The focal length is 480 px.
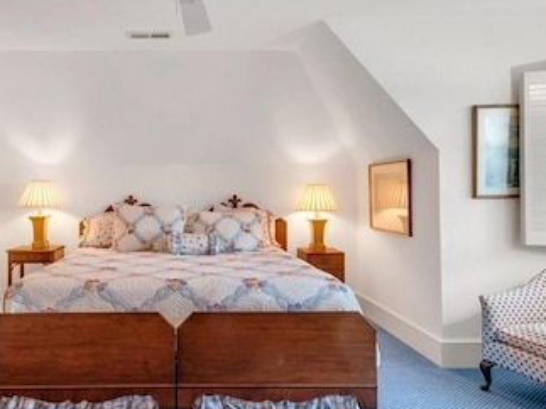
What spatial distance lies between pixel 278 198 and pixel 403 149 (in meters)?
1.39

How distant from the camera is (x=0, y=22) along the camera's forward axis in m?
3.08

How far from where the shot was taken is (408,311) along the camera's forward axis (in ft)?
13.7

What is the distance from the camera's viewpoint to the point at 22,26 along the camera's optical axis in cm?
317

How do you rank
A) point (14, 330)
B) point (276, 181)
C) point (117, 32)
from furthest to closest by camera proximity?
point (276, 181) → point (117, 32) → point (14, 330)

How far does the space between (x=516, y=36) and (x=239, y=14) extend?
1.94 m

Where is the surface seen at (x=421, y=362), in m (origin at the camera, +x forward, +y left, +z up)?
(3.77, -1.03, -1.13)

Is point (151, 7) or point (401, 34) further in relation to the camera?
point (401, 34)

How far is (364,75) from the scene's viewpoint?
3652mm

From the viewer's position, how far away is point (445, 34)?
3639 millimetres

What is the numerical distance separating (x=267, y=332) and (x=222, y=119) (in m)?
2.47

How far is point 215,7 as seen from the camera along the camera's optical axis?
312cm

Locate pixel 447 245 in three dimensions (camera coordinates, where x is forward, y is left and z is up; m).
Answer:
(3.70, -1.18, -0.29)

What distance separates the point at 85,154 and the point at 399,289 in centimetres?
313

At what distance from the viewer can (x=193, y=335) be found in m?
2.60

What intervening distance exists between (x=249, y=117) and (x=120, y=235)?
64.6 inches

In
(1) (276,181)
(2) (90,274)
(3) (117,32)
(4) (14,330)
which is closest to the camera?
(4) (14,330)

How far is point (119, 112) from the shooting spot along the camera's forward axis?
4.31 meters

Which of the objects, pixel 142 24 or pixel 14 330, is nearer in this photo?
pixel 14 330

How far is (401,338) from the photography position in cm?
426

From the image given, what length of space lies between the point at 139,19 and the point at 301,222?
264cm

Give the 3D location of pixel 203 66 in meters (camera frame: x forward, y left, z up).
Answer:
(4.18, 0.63, 1.21)

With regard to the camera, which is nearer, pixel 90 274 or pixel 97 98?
pixel 90 274
